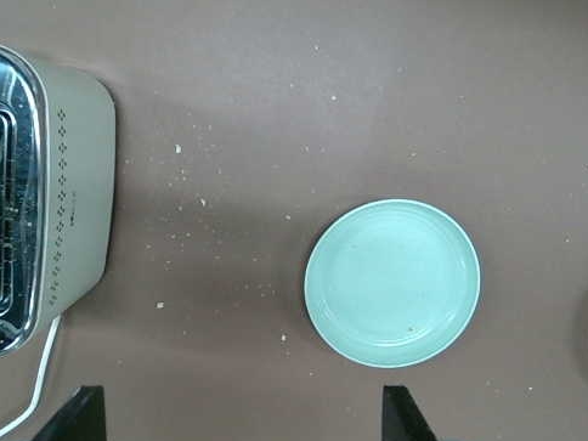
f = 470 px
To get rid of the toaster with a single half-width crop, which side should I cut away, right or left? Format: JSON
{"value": "left"}
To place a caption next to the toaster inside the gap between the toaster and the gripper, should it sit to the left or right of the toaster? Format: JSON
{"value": "right"}
